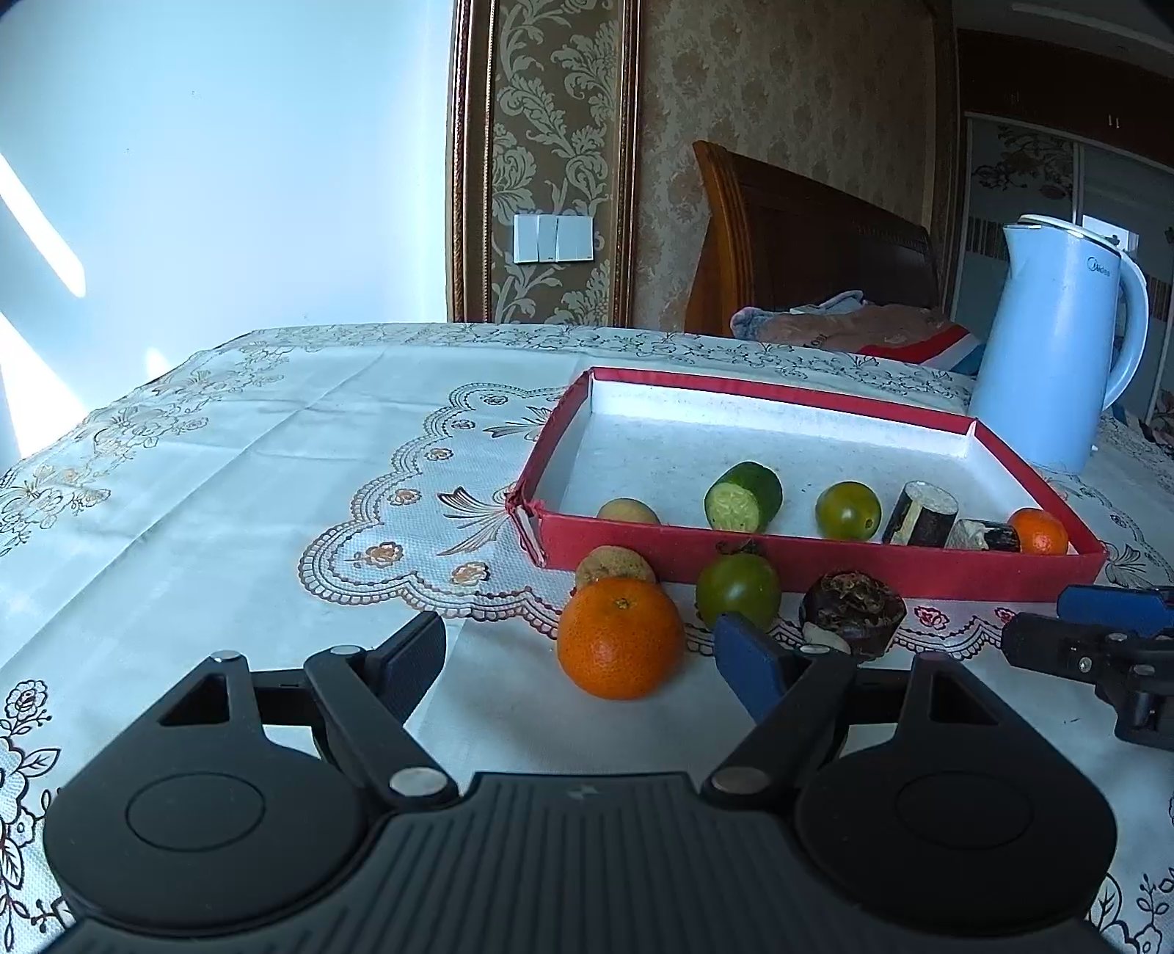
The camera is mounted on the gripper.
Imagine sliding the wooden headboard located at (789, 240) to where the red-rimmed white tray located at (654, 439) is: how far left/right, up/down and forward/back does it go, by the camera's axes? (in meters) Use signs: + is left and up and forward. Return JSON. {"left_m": 0.511, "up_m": -0.635, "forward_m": -0.932}
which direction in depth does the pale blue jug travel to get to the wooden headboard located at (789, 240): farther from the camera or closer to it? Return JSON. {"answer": "farther"}
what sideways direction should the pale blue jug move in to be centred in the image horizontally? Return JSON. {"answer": "left"}
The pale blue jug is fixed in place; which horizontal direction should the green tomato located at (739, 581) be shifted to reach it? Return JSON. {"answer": "right"}
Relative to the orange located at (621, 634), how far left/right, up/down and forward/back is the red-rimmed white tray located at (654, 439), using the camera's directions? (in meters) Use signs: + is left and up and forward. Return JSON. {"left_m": -0.036, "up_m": 0.079, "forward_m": 0.194}
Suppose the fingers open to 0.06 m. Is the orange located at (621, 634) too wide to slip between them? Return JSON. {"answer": false}
